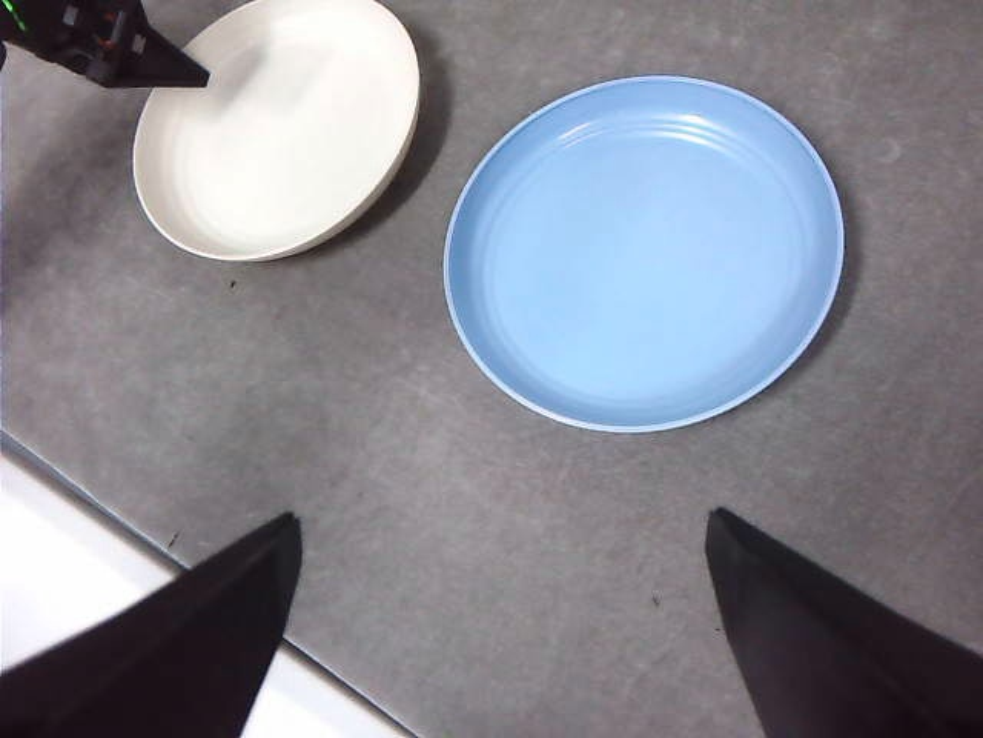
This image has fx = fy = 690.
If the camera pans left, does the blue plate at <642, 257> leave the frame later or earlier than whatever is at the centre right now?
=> earlier
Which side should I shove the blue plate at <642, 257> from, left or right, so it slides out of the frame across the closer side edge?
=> left
